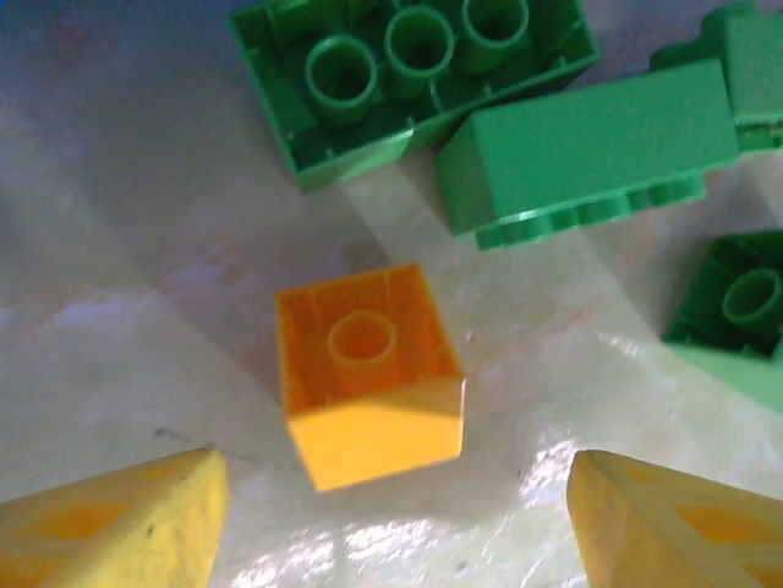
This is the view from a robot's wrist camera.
<question>gripper axis vs the orange brick located at x=368, y=374: inside 3 cm? True or false?</question>
<answer>true</answer>
